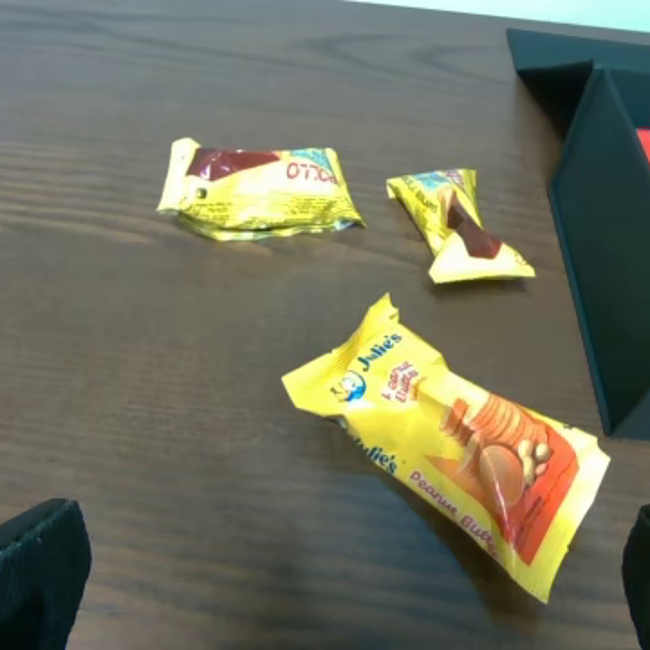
the yellow Apollo cake packet @ (246, 195) tip-to-tip length	4 in.
gripper opening for the yellow Apollo cake packet @ (246, 195)	2 in.
the yellow Apollo cake packet @ (246, 195) camera distance	12 in.
